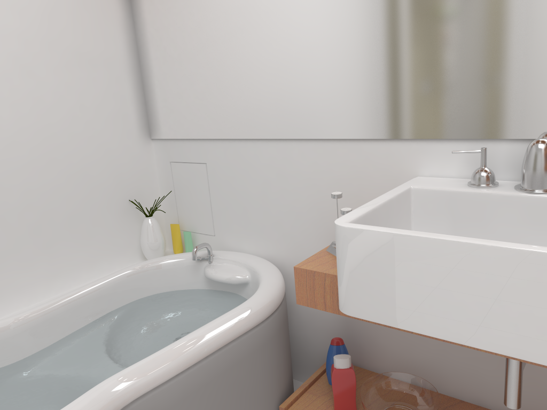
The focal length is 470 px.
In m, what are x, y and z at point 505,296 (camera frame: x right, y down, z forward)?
(0.43, 0.17, 0.87)

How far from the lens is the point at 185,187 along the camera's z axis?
7.13ft

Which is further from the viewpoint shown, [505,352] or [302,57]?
[302,57]

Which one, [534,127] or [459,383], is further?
[459,383]

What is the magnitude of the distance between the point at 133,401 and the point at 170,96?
1318 millimetres

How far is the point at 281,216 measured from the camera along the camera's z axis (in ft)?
6.12

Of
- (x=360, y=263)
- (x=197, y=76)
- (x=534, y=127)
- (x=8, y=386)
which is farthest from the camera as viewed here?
(x=197, y=76)

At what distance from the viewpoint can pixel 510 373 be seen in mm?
1200

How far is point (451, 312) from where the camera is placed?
942mm

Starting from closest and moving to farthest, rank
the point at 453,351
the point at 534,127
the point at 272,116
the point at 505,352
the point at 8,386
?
the point at 505,352 → the point at 534,127 → the point at 8,386 → the point at 453,351 → the point at 272,116

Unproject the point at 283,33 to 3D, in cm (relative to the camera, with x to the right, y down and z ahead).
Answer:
(3, -60, 165)

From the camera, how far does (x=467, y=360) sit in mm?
1540

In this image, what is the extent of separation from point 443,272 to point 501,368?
76cm

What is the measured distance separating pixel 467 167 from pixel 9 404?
4.82 ft

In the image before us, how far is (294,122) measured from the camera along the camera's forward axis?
5.61 ft

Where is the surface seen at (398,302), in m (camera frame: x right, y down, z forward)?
(0.27, 0.21, 1.01)

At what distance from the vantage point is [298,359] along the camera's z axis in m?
2.00

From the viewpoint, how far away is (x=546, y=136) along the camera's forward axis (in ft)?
4.07

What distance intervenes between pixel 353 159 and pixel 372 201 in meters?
0.40

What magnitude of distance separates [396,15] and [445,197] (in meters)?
0.56

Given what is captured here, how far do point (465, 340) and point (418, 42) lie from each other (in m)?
0.86

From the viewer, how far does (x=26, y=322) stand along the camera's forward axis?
1.57 m

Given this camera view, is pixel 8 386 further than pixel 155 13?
No
